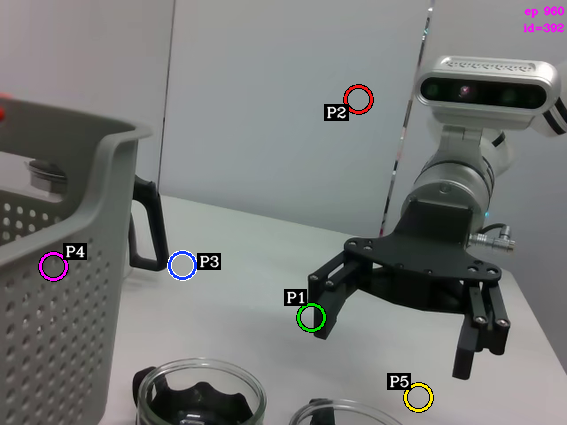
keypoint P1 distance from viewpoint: 0.543 m.
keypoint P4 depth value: 0.245 m.
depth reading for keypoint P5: 0.435 m.
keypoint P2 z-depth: 0.841 m.
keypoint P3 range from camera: 0.619 m.
